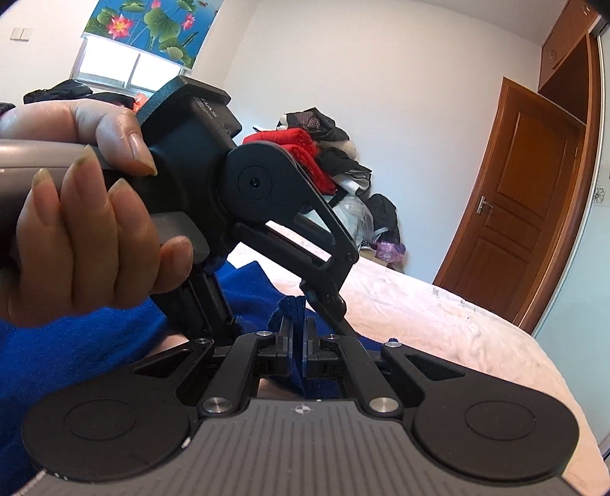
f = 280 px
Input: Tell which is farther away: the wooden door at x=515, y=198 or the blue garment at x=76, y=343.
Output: The wooden door.
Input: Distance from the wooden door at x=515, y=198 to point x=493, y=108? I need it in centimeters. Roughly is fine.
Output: 74 cm.
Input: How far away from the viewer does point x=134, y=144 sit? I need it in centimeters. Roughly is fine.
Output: 10 cm.
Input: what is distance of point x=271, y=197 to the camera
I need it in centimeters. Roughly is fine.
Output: 14 cm.
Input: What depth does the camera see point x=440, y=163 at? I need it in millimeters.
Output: 1921 mm.
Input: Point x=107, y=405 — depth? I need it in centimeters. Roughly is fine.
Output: 5 cm.
